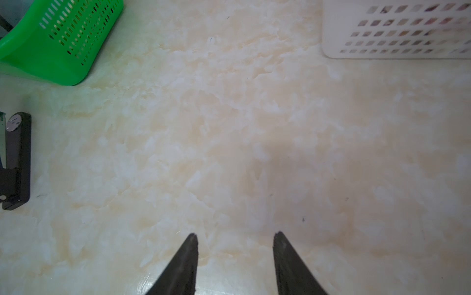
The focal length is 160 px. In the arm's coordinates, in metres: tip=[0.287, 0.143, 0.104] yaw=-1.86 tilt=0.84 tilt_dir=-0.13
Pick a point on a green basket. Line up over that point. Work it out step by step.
Green basket: pixel (49, 48)
Going straight down, the gripper lands at: (247, 228)
Offset right in the picture ≈ -0.252 m
Offset up in the picture ≈ 0.211 m
Picture right, in the arm's axes = (cos(yaw), sin(yaw)) = (cos(-1.86), sin(-1.86)) = (-0.285, -0.958)
Picture up, in the arm's axes = (-sin(yaw), cos(yaw)) = (0.958, -0.285)
Move = offset right × picture right + offset up × picture up = -0.252 × (-0.285, -0.958) + 0.211 × (0.958, -0.285) = (0.274, 0.181) m
Target = tip + move = (0.287, 0.143) + (0.274, 0.181) = (0.561, 0.324) m
Length of the move = √(0.274² + 0.181²) = 0.328 m
Lined up to begin with (within 0.02 m)? 0.328 ≥ 0.02, so no
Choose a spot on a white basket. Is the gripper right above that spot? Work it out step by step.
White basket: pixel (368, 29)
Going straight down, the gripper lands at: (247, 228)
Offset right in the picture ≈ 0.129 m
Offset up in the picture ≈ 0.170 m
Picture right, in the arm's axes = (cos(yaw), sin(yaw)) = (cos(-1.86), sin(-1.86)) = (-0.285, -0.958)
Picture up, in the arm's axes = (-sin(yaw), cos(yaw)) = (0.958, -0.285)
Move = offset right × picture right + offset up × picture up = 0.129 × (-0.285, -0.958) + 0.170 × (0.958, -0.285) = (0.126, -0.172) m
Target = tip + move = (0.287, 0.143) + (0.126, -0.172) = (0.413, -0.029) m
Length of the move = √(0.126² + (-0.172)²) = 0.213 m
Lined up (within 0.02 m)? 0.213 ≥ 0.02, so no
